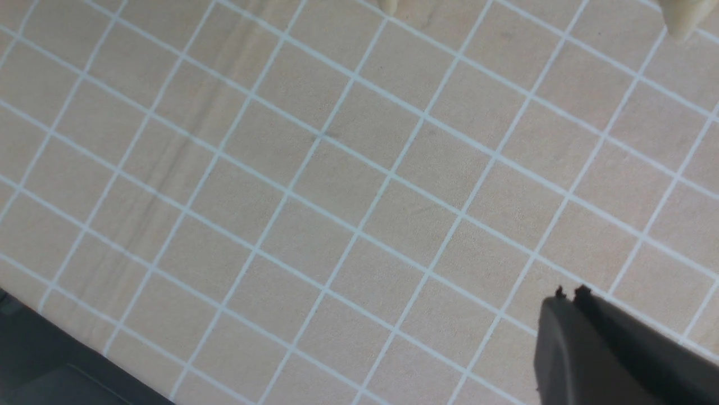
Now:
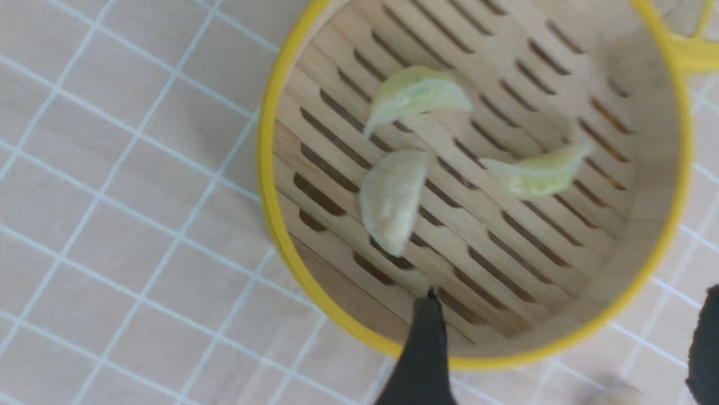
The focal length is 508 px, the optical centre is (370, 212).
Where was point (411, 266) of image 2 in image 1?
out of view
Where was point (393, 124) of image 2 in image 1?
out of view
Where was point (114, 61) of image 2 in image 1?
out of view
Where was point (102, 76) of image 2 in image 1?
out of view
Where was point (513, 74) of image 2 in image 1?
out of view
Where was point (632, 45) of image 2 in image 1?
out of view
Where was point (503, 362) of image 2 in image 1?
out of view
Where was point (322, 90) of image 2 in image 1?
out of view
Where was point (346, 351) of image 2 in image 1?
out of view
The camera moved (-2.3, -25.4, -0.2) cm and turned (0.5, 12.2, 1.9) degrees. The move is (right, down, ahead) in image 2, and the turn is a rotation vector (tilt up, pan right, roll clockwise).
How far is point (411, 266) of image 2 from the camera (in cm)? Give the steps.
In image 1: out of view, so can't triangulate
Depth ≈ 28.3 cm
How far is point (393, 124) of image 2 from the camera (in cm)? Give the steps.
In image 1: out of view, so can't triangulate
Depth ≈ 29.7 cm
